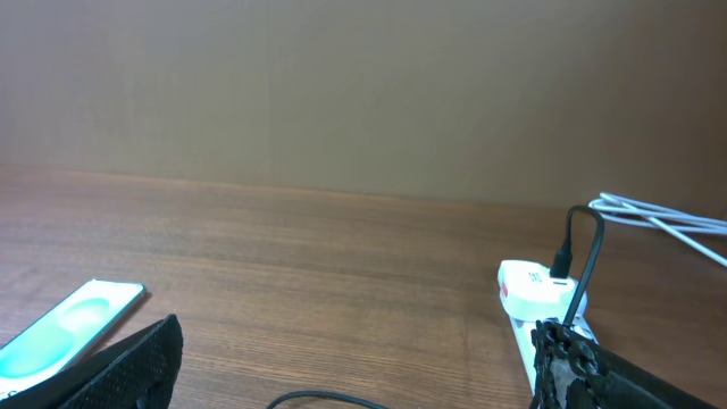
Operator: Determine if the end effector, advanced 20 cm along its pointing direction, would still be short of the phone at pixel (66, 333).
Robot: No
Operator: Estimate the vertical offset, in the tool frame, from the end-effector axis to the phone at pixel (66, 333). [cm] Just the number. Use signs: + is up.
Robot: -16.9
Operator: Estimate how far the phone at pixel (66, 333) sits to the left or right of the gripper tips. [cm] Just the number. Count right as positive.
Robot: -26.3
